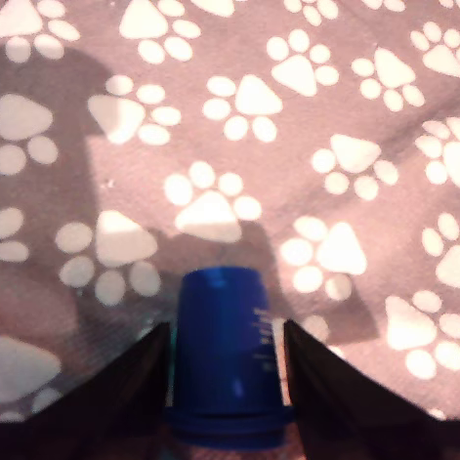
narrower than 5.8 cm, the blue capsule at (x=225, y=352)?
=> Yes.
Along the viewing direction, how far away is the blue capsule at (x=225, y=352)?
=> 4.2 in.
